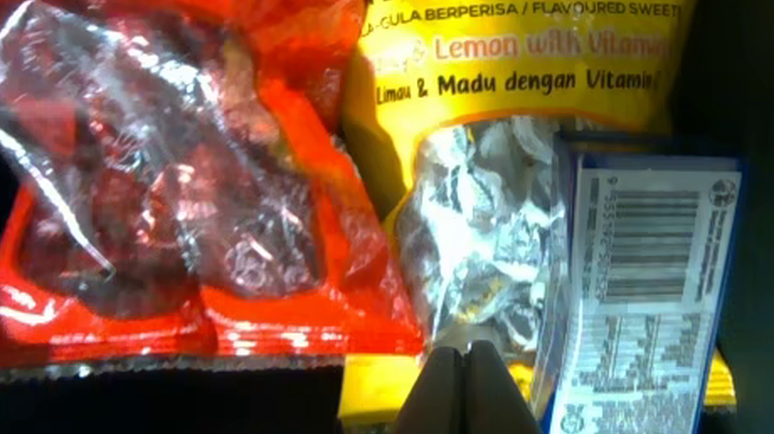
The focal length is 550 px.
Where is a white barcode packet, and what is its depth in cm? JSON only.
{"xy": [655, 201], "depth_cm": 11.0}
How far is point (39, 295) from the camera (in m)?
0.121
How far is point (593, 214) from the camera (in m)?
0.110
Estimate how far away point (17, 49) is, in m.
0.097
